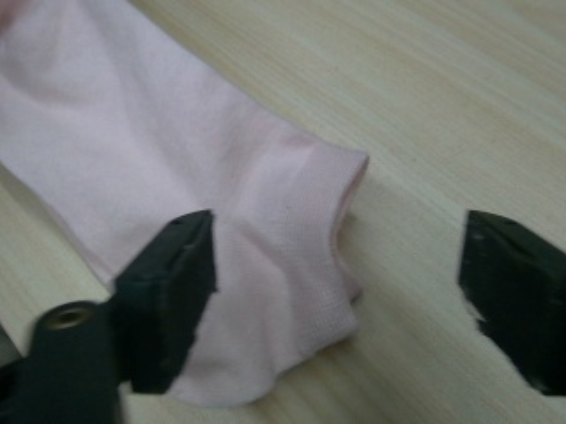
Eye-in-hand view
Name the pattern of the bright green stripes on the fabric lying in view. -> No green stripes; it's plain pale pink.
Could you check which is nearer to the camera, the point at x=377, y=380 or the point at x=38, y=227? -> The point at x=377, y=380.
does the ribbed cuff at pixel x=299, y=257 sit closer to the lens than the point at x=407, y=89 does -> Yes.
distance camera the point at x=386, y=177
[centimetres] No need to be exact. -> 14 centimeters.
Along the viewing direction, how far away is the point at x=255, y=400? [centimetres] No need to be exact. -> 12 centimeters.
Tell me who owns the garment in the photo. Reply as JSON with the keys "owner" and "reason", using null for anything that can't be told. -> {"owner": null, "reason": "The photo doesn't show who owns the garment."}
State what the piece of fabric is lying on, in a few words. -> A light wood-grain surface.
